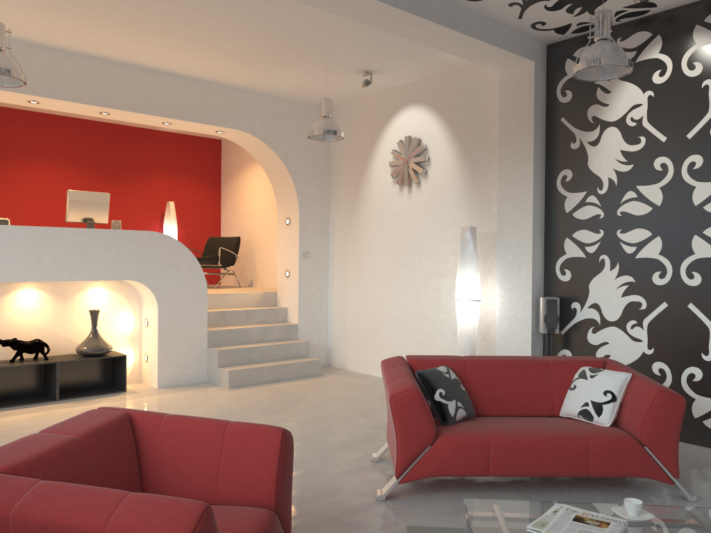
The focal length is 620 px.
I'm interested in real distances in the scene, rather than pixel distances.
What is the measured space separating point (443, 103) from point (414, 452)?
4.36 m

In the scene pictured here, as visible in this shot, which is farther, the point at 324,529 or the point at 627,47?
the point at 627,47

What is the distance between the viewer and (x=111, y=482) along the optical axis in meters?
2.48

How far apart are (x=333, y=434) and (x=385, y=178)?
3515 mm

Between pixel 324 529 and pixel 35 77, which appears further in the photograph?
pixel 35 77

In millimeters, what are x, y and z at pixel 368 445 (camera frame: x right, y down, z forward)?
(99, 1387, 4758)

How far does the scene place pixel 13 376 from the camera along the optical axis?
625cm

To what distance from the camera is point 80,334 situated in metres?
6.69

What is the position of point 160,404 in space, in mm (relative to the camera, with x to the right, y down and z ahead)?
(-1926, 1358, 6066)

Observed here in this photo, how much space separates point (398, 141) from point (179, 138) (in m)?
4.42

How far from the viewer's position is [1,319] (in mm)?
6198

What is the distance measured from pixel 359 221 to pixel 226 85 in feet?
7.55

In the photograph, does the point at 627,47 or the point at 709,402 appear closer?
the point at 709,402

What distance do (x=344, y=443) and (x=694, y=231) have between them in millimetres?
3229

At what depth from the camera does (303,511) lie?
3508 millimetres

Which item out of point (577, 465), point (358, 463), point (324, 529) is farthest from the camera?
point (358, 463)

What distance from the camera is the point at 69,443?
7.74 feet

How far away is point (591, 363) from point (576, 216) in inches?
67.7

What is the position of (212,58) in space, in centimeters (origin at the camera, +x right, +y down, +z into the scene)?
(-147, -214, 634)

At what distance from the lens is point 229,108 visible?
7.35m

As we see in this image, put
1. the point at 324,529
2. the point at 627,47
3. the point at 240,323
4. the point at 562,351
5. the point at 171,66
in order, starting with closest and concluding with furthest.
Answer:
1. the point at 324,529
2. the point at 627,47
3. the point at 562,351
4. the point at 171,66
5. the point at 240,323

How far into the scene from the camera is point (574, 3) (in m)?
4.90

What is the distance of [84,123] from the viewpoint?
9.13 meters
